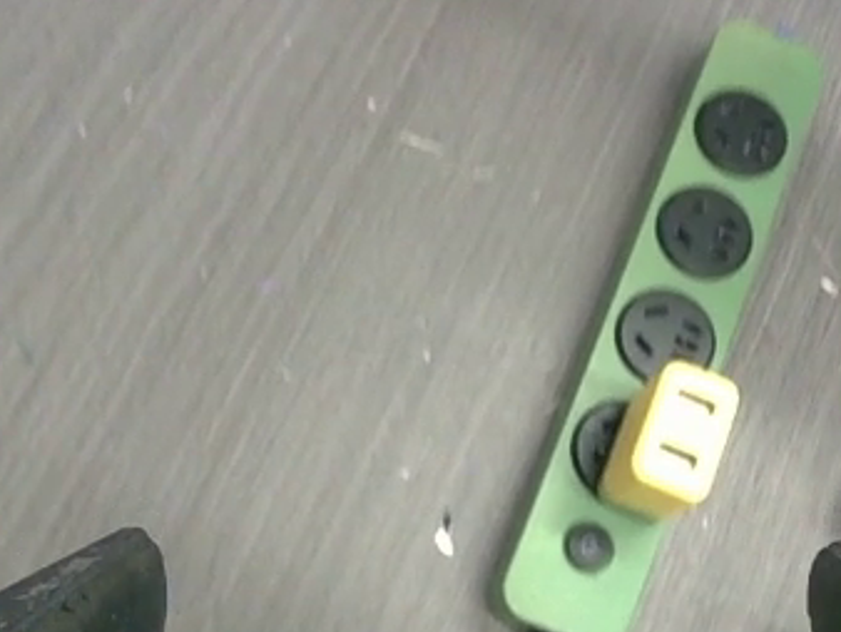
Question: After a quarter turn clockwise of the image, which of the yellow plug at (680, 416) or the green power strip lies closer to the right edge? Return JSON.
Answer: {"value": "the yellow plug"}

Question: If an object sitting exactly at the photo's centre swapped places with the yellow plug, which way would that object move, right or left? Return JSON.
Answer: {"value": "right"}

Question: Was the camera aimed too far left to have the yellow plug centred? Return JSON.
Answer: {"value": "yes"}

